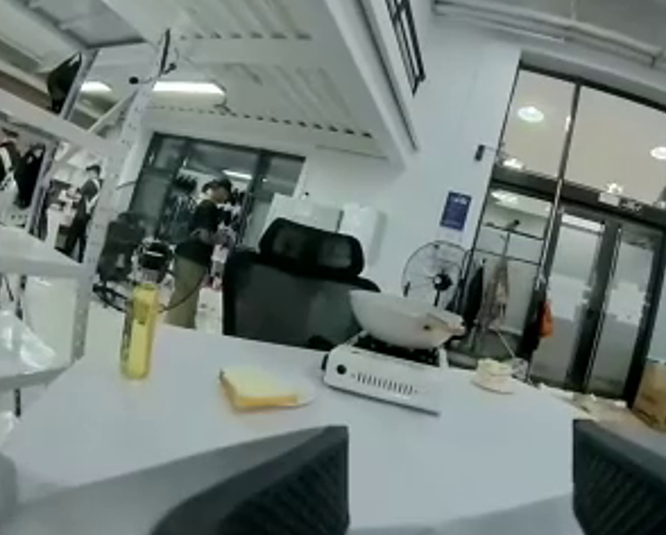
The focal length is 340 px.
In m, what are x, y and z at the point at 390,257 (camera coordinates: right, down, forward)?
(0.674, -0.123, 4.093)

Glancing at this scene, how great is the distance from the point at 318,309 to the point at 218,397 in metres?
0.607

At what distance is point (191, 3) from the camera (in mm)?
2497

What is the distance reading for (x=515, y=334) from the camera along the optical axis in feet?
12.154

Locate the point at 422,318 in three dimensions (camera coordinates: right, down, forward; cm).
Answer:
(18.0, 10.7, 69.2)

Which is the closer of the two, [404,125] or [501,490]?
[501,490]

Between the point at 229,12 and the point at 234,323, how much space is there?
2671 mm

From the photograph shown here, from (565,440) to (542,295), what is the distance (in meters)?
3.610

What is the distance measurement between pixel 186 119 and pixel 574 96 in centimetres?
578.2

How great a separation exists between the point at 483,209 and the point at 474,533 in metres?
4.096

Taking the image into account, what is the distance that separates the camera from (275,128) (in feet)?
15.713

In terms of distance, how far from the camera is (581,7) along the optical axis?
3.108m

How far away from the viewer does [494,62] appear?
3.910 m

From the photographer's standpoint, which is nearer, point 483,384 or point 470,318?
point 483,384

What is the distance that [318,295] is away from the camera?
1174 mm

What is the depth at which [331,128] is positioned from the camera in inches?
175.05

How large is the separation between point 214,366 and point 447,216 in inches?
145.03

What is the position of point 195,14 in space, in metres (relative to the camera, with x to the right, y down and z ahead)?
(-1.306, -2.075, 2.654)

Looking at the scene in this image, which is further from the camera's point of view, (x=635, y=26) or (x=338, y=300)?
(x=635, y=26)

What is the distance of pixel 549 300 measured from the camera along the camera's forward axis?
3.403 m

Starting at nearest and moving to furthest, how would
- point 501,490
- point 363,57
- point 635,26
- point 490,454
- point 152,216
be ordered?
point 501,490, point 490,454, point 363,57, point 635,26, point 152,216

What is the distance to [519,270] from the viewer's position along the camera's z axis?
148.38 inches

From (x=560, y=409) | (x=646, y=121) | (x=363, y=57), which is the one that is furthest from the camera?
(x=646, y=121)
